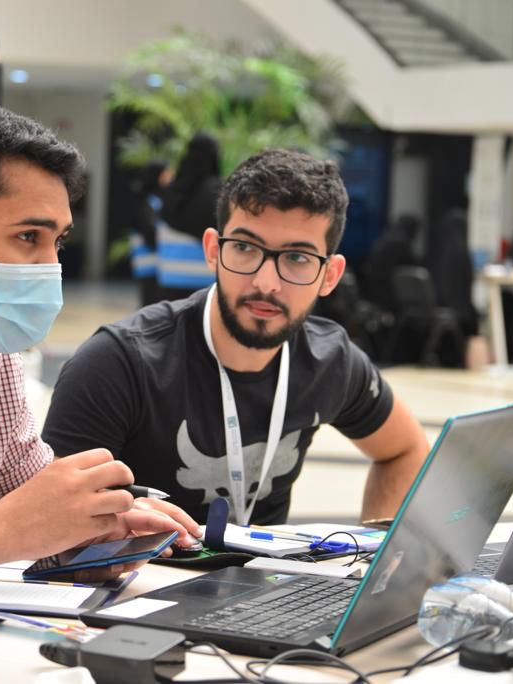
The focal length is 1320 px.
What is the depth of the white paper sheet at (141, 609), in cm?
157.4
